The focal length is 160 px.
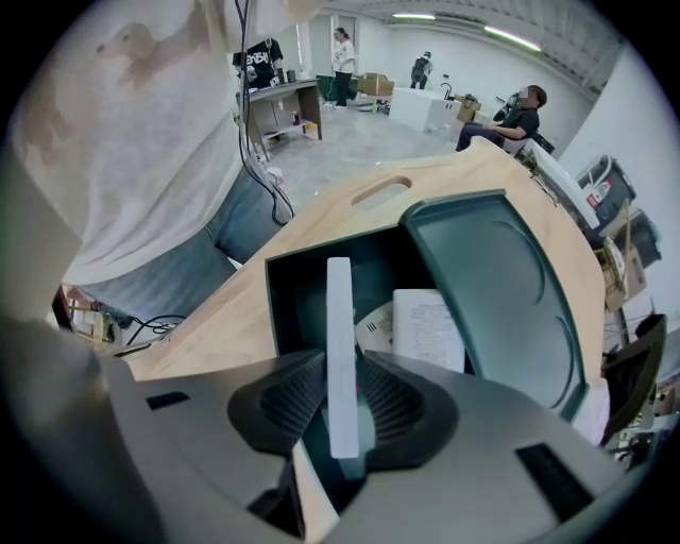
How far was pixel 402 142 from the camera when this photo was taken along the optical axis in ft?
4.829

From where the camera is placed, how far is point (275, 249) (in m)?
0.199

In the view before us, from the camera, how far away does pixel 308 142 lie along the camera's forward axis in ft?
4.777

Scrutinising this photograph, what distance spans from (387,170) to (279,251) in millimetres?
229

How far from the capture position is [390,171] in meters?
0.253

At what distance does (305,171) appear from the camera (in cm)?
127.1

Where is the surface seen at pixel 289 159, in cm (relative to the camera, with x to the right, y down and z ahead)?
(-52.0, -109.8, 134.9)

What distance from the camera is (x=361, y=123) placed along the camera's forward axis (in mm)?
1642

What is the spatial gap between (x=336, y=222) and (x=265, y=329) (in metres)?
0.162

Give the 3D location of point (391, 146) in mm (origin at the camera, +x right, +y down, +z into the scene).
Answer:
(527, -1356, 1435)

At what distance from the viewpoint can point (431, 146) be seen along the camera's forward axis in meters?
1.486

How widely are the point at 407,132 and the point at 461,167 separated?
210.1cm

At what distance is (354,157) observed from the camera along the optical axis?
4.387 feet

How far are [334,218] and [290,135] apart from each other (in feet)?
7.026

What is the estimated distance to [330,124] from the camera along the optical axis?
64.11 inches

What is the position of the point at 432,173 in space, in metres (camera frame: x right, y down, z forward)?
(0.177, -0.192, 0.262)
